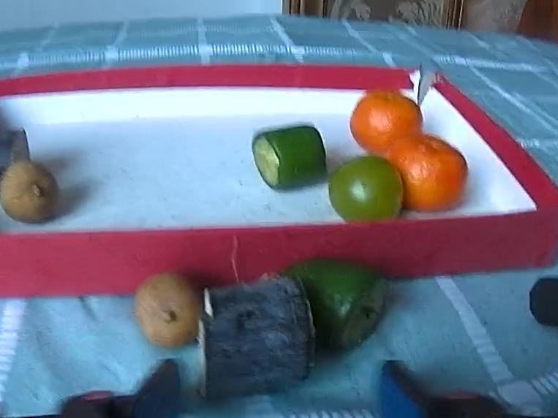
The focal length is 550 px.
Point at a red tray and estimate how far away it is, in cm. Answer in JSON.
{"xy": [210, 256], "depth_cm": 19.8}
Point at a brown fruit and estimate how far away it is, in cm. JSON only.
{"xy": [28, 191], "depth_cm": 22.8}
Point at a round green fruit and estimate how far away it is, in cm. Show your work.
Location: (363, 187)
Endpoints: (328, 195), (402, 183)
Size in the image = √((402 − 328)² + (195 − 183)²) = 75 px
True size ≈ 3.4 cm
Distance from the camera = focal length × true size / size in the image = 550 × 3.4 / 75 = 24.9 cm
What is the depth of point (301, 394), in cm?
17.2
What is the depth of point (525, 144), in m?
0.371
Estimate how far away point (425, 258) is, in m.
0.220
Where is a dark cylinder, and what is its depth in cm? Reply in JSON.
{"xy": [257, 335], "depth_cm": 15.8}
